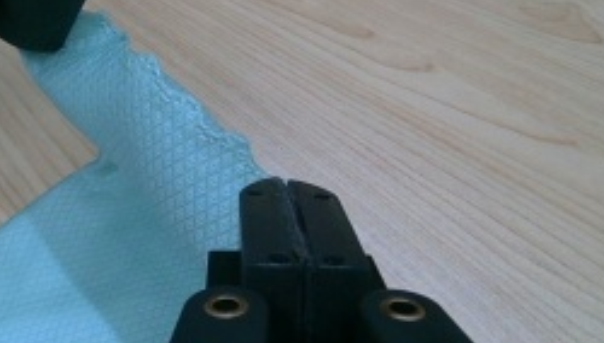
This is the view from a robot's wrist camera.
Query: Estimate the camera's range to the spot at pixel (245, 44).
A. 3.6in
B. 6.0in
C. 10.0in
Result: C.
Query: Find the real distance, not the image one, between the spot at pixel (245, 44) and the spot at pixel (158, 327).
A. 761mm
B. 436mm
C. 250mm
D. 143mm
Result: D.
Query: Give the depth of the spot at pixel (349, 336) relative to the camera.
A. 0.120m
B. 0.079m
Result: B.
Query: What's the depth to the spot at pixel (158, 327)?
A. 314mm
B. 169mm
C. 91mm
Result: B.
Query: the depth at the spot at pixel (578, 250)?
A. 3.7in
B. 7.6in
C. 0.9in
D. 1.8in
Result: B.
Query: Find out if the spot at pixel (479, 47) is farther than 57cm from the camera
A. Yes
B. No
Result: B.
